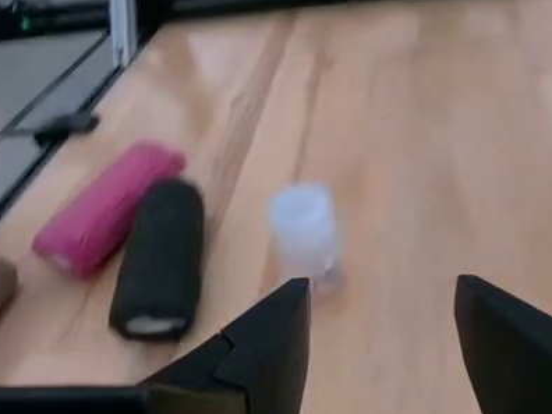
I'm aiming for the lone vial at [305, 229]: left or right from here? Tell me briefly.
Looks like left.
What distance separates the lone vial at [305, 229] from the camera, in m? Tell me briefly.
0.217 m from the camera.
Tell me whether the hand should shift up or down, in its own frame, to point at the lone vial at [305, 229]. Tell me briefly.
It's down.
